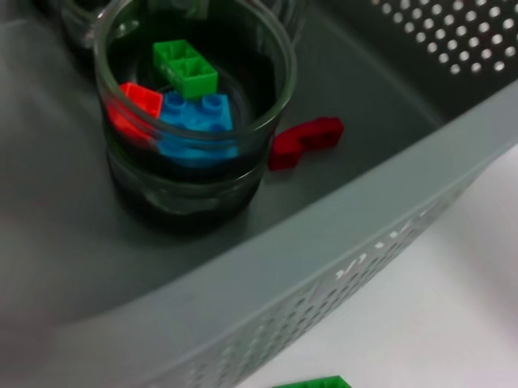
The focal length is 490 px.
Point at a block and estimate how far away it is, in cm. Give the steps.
Position in the image: (180, 64)
Edges: (159, 43), (210, 94)
Size in pixels = √((210 − 159)² + (94 − 43)²) = 72 px
True size ≈ 3.3 cm
Depth = focal length × true size ÷ size in pixels = 490 × 3.3 ÷ 72 = 22.5 cm
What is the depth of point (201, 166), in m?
0.193
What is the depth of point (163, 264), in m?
0.236
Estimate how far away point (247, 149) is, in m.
0.195
